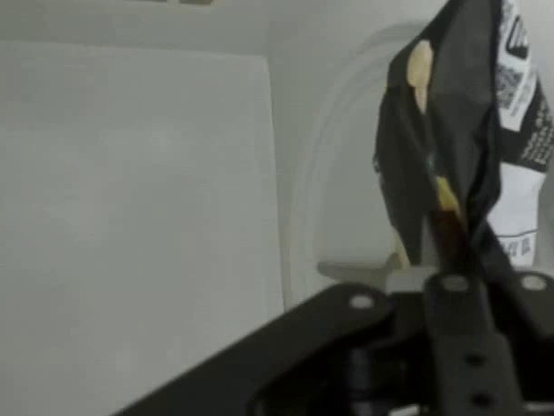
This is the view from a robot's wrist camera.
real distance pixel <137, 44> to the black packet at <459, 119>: 0.392 m
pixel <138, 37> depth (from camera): 0.476 m
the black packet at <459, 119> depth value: 0.138 m
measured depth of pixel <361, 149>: 0.403 m
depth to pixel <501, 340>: 0.100 m
